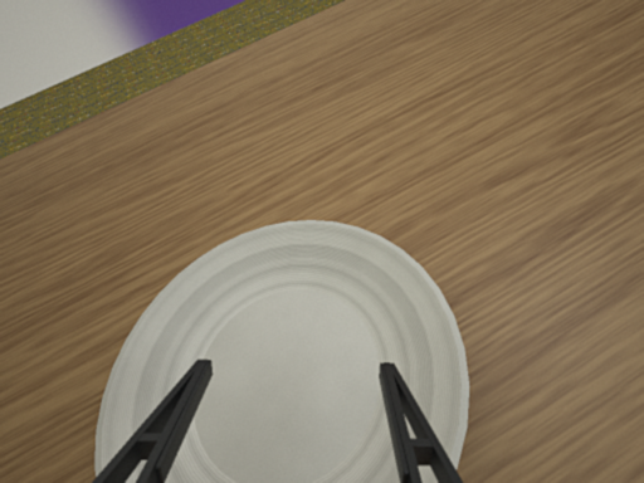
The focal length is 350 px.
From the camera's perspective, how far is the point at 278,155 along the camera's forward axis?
0.32 m

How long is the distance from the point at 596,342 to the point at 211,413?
0.19 metres

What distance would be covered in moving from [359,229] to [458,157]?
0.11 m

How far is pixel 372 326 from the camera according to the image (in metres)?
0.19

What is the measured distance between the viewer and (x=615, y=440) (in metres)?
0.14

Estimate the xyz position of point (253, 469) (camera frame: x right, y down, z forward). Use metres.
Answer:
(-0.031, 0.105, 0.162)

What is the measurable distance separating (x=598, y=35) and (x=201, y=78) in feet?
1.43

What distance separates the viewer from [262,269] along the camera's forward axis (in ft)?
0.74

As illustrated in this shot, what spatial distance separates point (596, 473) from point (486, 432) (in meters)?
0.04

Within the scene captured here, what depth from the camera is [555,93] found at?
0.925 feet

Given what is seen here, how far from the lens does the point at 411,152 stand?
10.96 inches

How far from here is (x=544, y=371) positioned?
0.533ft

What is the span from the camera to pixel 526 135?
10.26 inches

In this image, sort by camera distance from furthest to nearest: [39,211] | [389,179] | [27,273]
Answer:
[39,211] → [27,273] → [389,179]

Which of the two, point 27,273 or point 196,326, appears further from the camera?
point 27,273

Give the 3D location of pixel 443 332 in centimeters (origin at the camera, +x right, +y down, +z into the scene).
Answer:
(5.6, 4.2, 16.2)

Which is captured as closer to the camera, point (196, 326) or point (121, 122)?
point (196, 326)

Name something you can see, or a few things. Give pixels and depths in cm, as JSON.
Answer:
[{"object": "plate", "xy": [292, 359], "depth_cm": 19.1}]
